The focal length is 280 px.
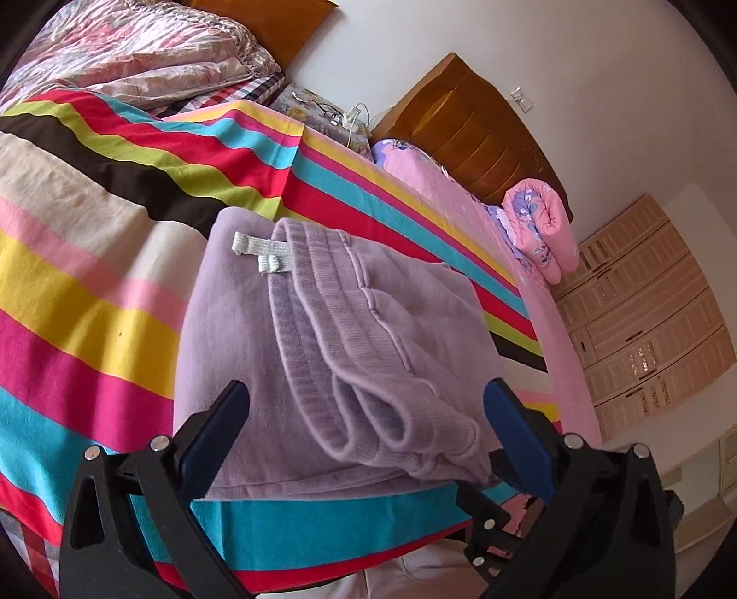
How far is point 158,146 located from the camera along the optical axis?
202 millimetres

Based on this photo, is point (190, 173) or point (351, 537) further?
point (190, 173)

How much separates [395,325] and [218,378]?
0.393ft

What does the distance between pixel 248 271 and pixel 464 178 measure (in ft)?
5.504

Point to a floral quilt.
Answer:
(152,51)

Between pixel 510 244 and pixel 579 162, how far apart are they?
114.1 cm

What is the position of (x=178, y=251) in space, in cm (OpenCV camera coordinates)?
(-14.6, -4.0, 18.2)

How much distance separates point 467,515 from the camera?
0.235 metres

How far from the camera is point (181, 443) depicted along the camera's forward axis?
0.065 metres

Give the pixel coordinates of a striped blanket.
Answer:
[92, 286]

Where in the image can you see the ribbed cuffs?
[406,429]

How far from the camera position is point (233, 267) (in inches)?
7.05

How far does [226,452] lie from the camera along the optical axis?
0.270 ft

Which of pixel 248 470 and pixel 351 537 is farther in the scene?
pixel 351 537

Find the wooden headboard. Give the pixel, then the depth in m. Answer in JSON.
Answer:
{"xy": [475, 125], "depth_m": 1.266}

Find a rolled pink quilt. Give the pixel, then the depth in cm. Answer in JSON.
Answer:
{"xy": [544, 231], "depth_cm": 134.8}

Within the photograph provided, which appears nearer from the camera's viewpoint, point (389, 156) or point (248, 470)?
point (248, 470)

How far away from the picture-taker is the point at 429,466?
138 mm

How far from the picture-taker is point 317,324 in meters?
0.170

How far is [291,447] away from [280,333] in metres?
0.069

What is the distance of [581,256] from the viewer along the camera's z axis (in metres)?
2.313

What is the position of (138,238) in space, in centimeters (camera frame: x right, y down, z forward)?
(-17.6, -5.0, 16.2)
